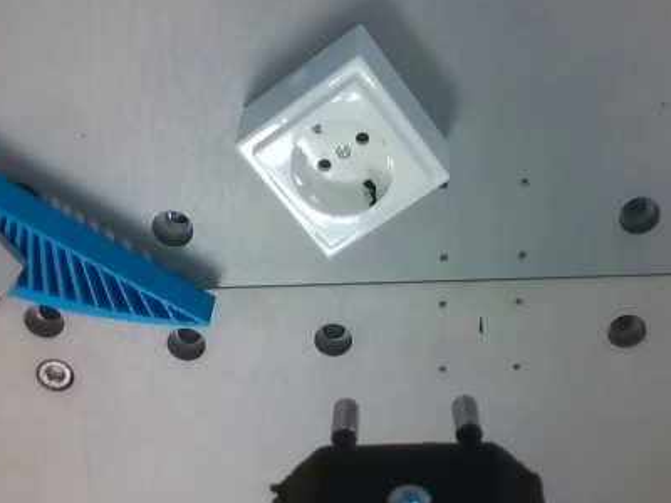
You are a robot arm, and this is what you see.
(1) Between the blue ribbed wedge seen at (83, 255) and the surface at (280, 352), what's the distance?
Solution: 4.2 in.
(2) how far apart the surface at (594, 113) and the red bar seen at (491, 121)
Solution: I can't tell, because I don't see any red bar.
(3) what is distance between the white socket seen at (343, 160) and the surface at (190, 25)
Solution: 3.3 in.
